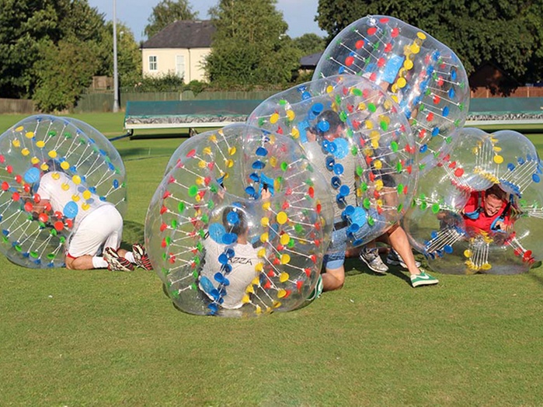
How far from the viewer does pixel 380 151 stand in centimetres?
585

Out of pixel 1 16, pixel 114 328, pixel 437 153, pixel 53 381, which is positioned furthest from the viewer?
pixel 1 16

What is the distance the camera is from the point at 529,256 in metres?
6.74

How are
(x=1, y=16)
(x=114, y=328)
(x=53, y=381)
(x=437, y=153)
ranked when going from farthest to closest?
(x=1, y=16) → (x=437, y=153) → (x=114, y=328) → (x=53, y=381)

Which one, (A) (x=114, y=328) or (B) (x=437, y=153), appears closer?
(A) (x=114, y=328)

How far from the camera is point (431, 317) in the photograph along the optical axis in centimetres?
560

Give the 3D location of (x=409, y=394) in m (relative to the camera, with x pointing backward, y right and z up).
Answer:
(-4.20, 0.72, -1.00)

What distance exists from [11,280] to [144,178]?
286 inches

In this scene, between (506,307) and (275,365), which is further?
(506,307)

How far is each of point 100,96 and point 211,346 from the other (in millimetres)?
51589

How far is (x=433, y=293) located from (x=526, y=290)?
29.5 inches

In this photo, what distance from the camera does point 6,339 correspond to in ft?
17.4

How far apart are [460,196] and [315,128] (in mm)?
1616

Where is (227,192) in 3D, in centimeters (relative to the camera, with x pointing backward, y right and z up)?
(-559, -30, 8)

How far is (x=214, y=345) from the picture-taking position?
16.6ft

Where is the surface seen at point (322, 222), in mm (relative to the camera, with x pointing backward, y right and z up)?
(-5488, 350, -130)

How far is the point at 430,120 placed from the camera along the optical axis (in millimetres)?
6536

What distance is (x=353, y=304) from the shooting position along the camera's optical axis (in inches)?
236

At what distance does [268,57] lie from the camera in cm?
5991

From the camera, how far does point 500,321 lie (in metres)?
5.44

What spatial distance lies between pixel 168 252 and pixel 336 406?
185 centimetres

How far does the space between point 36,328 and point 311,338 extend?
188 cm

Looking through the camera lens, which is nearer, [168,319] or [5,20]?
[168,319]
